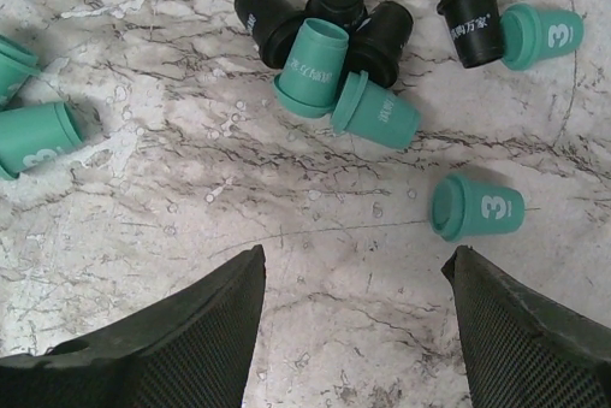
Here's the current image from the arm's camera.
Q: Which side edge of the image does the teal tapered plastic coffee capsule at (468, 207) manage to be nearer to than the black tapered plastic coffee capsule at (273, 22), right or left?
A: right
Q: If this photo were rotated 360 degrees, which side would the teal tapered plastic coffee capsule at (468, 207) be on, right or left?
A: right
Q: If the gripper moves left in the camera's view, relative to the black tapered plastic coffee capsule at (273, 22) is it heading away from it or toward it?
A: toward it
